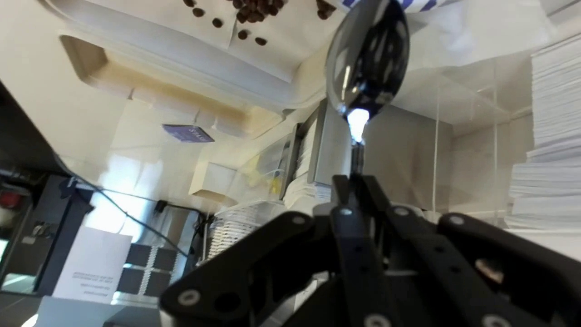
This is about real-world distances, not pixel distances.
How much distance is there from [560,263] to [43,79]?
0.588 meters

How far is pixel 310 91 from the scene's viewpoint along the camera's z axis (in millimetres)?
327

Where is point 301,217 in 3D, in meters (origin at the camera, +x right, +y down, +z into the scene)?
(0.003, 0.019, 0.121)

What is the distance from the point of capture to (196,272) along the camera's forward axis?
0.306ft

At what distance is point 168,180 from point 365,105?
93.4cm

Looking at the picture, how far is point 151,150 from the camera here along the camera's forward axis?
71.9 centimetres

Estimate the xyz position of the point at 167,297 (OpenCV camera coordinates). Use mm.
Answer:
(-31, 33, 83)

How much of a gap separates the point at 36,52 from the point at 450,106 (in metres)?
0.490

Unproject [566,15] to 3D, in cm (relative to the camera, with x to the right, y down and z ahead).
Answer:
(19.3, -10.6, 23.7)

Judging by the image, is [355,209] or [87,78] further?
[87,78]

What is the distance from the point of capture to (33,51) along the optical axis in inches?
15.73

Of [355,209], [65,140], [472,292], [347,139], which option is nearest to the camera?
[472,292]

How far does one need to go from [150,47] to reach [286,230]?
265 millimetres

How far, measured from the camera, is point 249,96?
0.351m

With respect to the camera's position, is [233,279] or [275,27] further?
[275,27]

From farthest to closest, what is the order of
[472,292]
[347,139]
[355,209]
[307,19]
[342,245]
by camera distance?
1. [347,139]
2. [307,19]
3. [355,209]
4. [342,245]
5. [472,292]

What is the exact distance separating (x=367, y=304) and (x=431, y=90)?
324 millimetres

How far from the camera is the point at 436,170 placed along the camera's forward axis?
413 millimetres

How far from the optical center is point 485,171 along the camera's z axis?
0.402m

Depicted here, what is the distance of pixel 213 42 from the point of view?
32.0cm

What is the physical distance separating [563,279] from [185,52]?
319 millimetres

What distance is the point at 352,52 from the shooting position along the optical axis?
14.7 cm

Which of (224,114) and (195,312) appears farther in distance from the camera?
(224,114)
